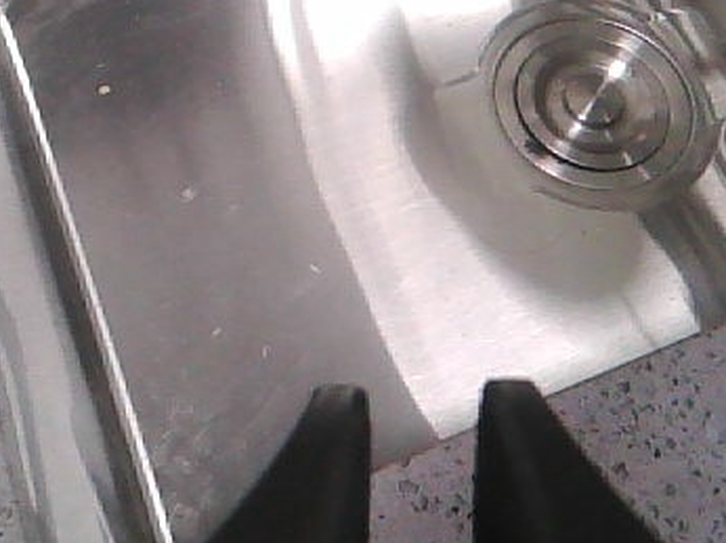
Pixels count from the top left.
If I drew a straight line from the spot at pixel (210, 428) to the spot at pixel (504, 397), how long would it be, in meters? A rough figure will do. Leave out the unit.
0.36
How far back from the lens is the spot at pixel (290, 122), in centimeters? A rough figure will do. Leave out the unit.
52
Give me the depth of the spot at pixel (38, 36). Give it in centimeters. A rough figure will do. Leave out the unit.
52
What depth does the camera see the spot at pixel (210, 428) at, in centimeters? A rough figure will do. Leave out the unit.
46
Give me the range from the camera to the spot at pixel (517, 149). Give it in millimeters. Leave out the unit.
527
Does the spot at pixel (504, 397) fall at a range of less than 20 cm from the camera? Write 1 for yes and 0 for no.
1
